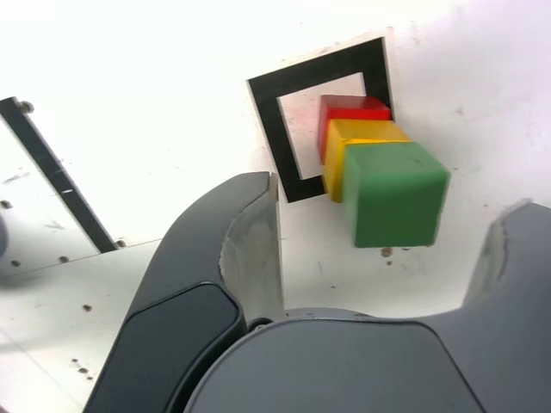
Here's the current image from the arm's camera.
- Let me know whether the surface at (538, 198) is farther from the camera than 10 centimeters.
- yes
- Give me the depth of the surface at (159, 33). Measure in cm. Answer in a sentence.
- From where the picture was taken, the surface at (159, 33) is about 22.6 centimeters away.
- Give the depth of the surface at (325, 109) relative to the camera. Measure in cm. Answer in a sentence.
- Seen from the camera, the surface at (325, 109) lies at a depth of 22.1 centimeters.
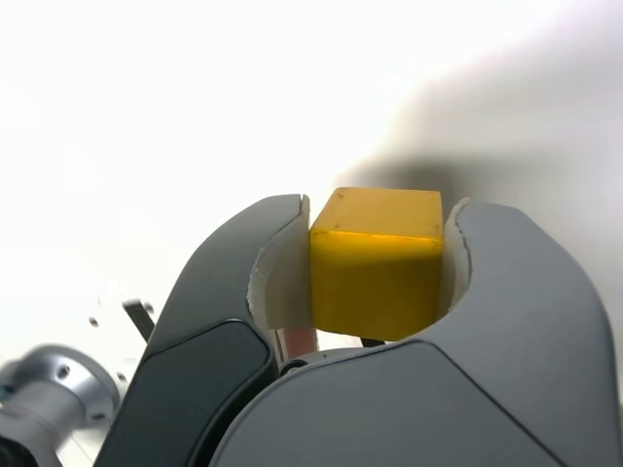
- Let me know whether the surface at (51, 92) is farther from the camera than 10 centimeters.
- yes
- Give me the depth of the surface at (331, 180). Measure in cm. Answer in a sentence.
- From where the picture was taken, the surface at (331, 180) is about 24.8 centimeters away.
- Give the depth of the surface at (146, 401) relative to the camera. Measure in cm. Answer in a sentence.
- Seen from the camera, the surface at (146, 401) lies at a depth of 6.2 centimeters.
